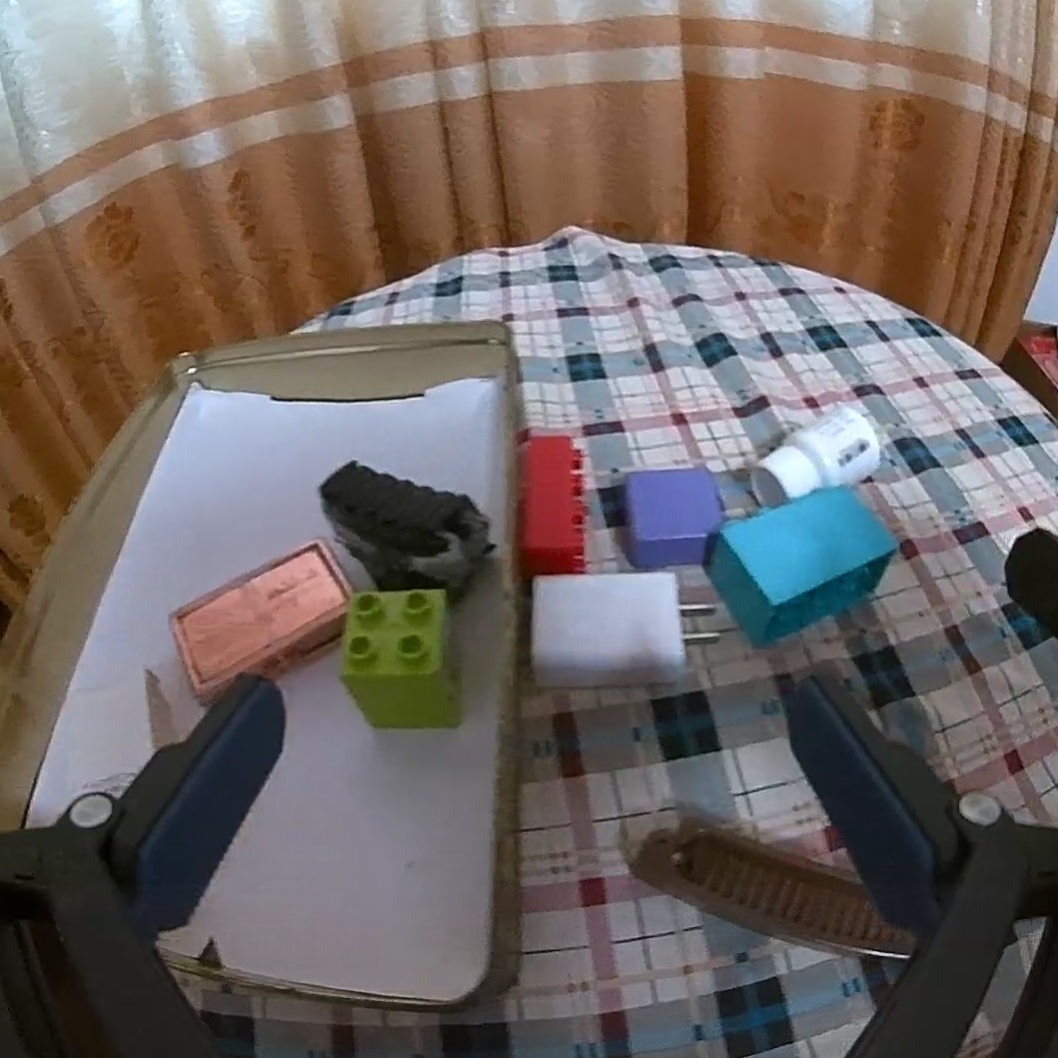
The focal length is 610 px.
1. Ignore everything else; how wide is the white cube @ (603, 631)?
52 millimeters
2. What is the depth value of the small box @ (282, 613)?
212 millimeters
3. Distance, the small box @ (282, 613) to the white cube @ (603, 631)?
118 millimeters
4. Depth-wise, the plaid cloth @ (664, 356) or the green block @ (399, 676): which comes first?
the green block
